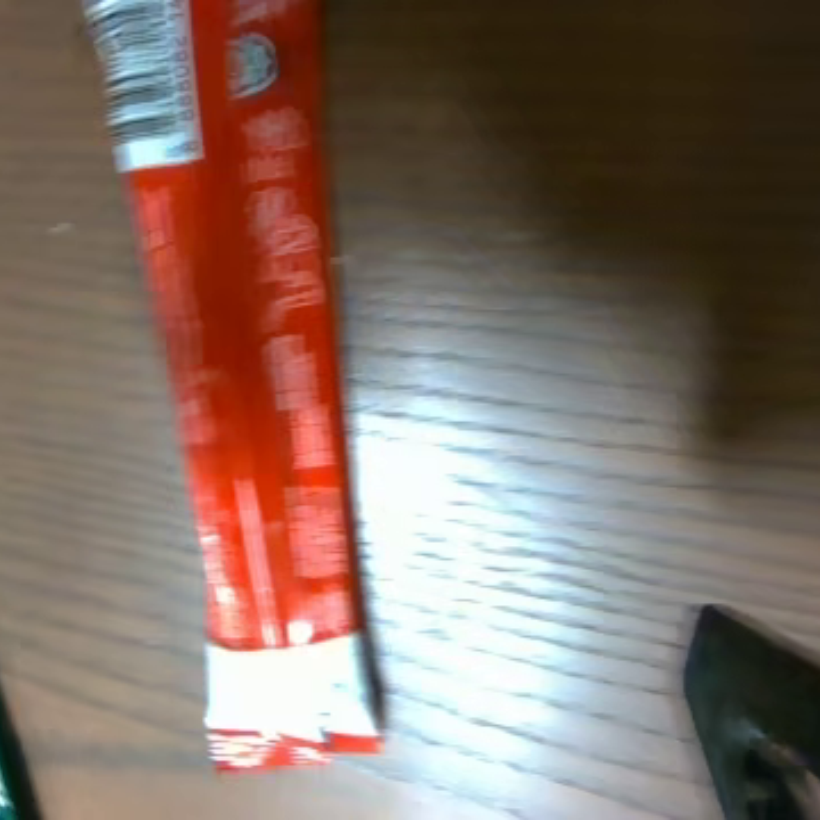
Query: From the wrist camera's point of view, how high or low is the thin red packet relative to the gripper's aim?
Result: Up by 7.2 cm.
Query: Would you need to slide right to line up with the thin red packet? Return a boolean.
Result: False
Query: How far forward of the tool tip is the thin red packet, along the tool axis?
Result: 5.1 cm.
